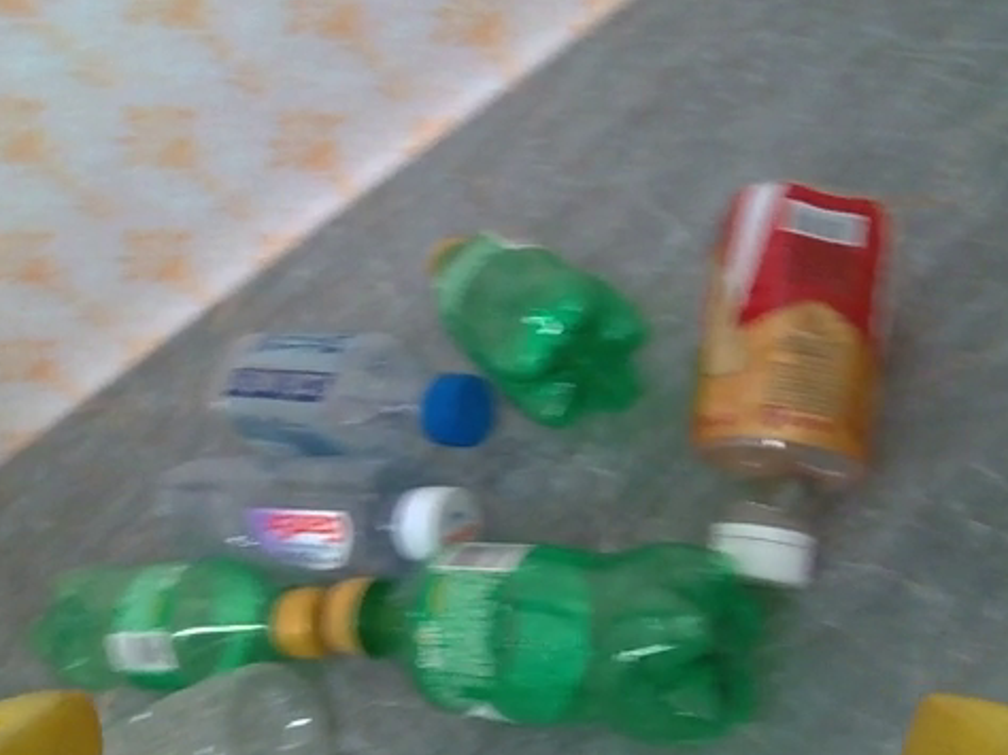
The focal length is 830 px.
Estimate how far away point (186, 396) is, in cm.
55.6
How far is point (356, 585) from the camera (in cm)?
32.3
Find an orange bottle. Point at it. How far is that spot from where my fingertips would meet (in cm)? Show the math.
Where the fingertips would meet: at (505, 735), depth ≈ 9.3 cm
Orange bottle: at (792, 345), depth ≈ 26.1 cm
Ahead = object depth - fingertip depth = 26.1 - 9.3 = 16.8 cm
Right of the fingertips ≈ 9.1 cm
Down from the fingertips ≈ -5.9 cm
Straight-line distance = √(ahead² + right² + down²) = √(16.8² + 9.1² + (-5.9)²) = 20.0 cm
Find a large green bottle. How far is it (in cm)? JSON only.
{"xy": [579, 643], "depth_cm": 24.8}
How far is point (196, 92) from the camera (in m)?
0.539
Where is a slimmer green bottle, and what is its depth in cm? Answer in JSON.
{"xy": [154, 622], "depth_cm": 35.8}
